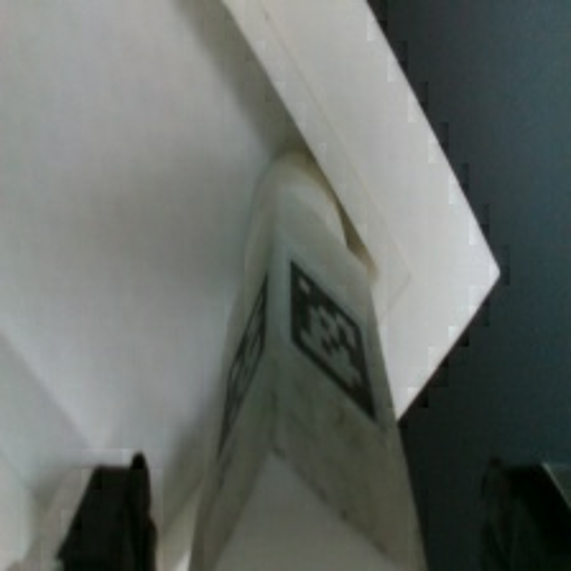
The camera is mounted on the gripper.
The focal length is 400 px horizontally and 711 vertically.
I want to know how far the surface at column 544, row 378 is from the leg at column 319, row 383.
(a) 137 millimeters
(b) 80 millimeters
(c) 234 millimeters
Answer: a
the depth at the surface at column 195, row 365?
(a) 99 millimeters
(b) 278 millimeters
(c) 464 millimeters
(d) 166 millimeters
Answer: d
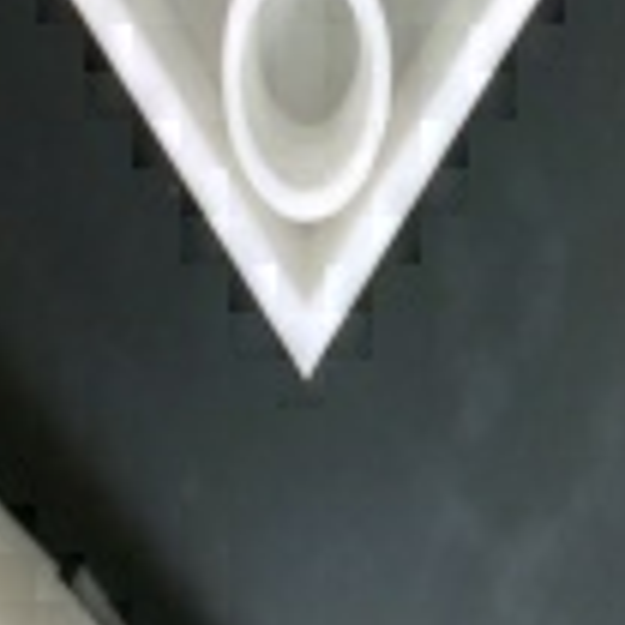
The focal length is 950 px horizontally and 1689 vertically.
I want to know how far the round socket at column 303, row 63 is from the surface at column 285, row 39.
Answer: 5 millimeters
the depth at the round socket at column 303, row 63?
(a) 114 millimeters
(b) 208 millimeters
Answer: b
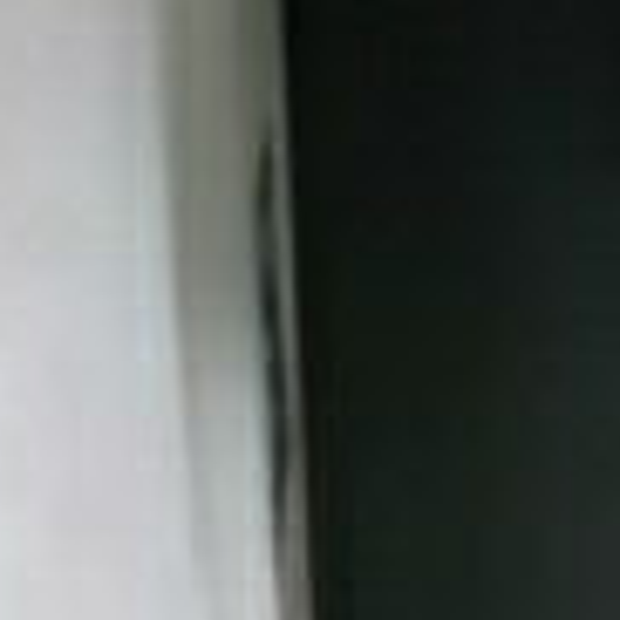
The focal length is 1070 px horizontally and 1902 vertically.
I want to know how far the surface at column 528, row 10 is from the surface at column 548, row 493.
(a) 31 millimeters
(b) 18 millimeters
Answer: a
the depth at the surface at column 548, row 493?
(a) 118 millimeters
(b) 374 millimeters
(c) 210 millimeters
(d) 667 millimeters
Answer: a
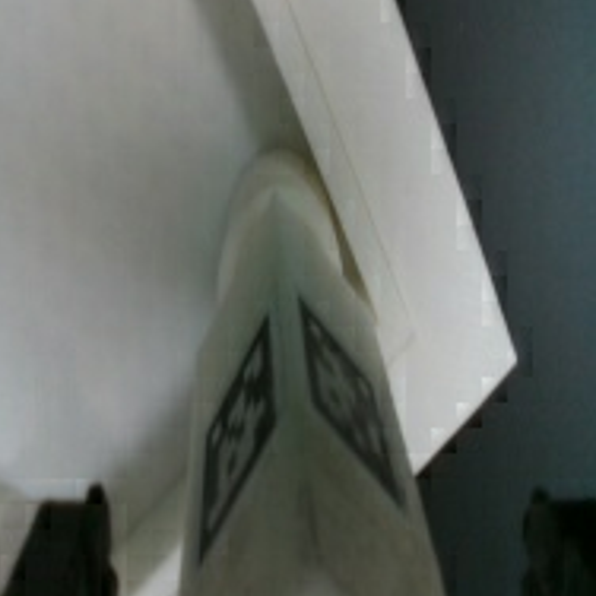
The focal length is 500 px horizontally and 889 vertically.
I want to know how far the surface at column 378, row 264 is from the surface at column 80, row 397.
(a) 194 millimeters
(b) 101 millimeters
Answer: b
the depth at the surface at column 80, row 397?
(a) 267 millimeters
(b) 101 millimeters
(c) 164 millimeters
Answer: c
